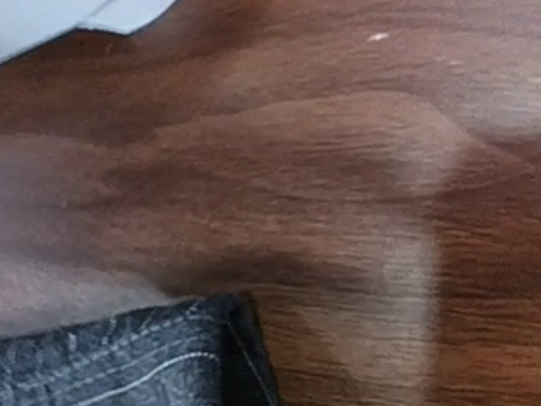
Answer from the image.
> What's the camera's distance to the spot at pixel (x=477, y=261)?
103 mm
> What depth would a depth sensor at the camera report for the spot at pixel (x=531, y=89)?
102 mm
> Has the spot at pixel (x=65, y=342) got more than 300 mm of space between it and the camera? Return a boolean.
false
